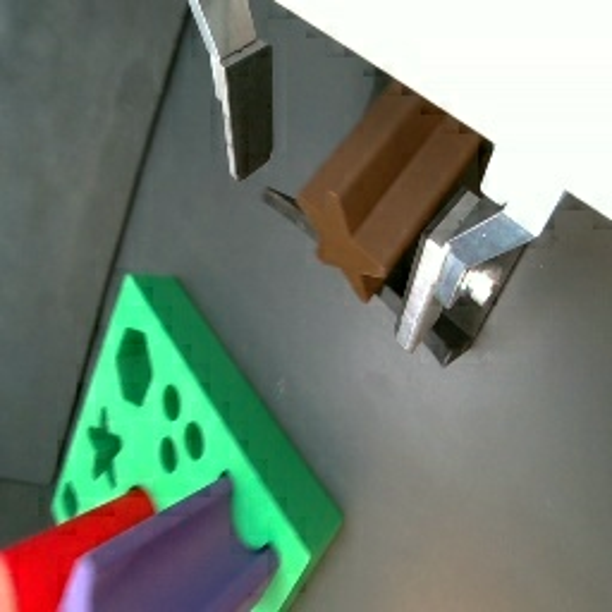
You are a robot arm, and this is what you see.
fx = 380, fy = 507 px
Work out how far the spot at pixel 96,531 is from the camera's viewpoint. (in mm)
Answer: approximately 265 millimetres
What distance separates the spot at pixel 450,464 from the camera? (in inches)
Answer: approximately 9.1 inches
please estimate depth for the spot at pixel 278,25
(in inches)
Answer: approximately 11.8 inches
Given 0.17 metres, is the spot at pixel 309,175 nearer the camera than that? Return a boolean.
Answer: false
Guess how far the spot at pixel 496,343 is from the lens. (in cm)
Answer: approximately 21.8 centimetres
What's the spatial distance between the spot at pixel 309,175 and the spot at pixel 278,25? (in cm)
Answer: approximately 10.0 centimetres
